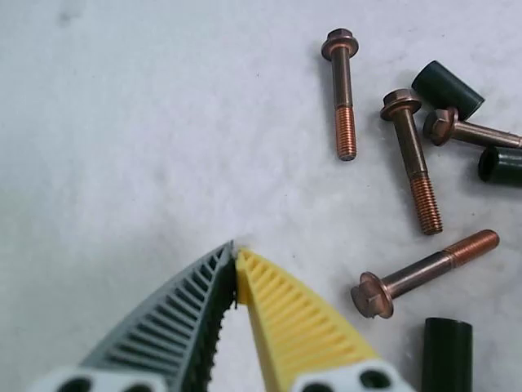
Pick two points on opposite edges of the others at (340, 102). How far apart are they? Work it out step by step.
Real size ~ 6.8 cm
Opposite edges: (340, 28), (340, 158)
Size in pixels = 158 - 28 = 130 px
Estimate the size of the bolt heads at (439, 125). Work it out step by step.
Real size ~ 1.6 cm
Opposite edges: (432, 142), (446, 110)
Size in pixels = sqrt((446 - 432)**2 + (142 - 110)**2) = 35 px
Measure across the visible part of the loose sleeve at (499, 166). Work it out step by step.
Real size ~ 1.7 cm
Opposite edges: (499, 147), (499, 184)
Size in pixels = 184 - 147 = 37 px
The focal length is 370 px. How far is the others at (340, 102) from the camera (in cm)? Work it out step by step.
Distance = focal length * real size / size in pixels = 370 * 6.8 / 130 = 19.4 cm
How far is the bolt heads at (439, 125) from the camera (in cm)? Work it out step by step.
Distance = focal length * real size / size in pixels = 370 * 1.6 / 35 = 16.9 cm
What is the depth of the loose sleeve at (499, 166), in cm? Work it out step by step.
Distance = focal length * real size / size in pixels = 370 * 1.7 / 37 = 17.0 cm
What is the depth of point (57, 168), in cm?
17.2
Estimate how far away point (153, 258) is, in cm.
15.9
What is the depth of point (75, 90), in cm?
18.6
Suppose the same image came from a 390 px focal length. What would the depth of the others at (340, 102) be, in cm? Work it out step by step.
Distance = focal length * real size / size in pixels = 390 * 6.8 / 130 = 20.4 cm
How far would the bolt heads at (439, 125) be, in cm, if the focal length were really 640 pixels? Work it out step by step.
Distance = focal length * real size / size in pixels = 640 * 1.6 / 35 = 29.3 cm
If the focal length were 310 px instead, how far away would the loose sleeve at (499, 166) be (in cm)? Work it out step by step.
Distance = focal length * real size / size in pixels = 310 * 1.7 / 37 = 14.2 cm
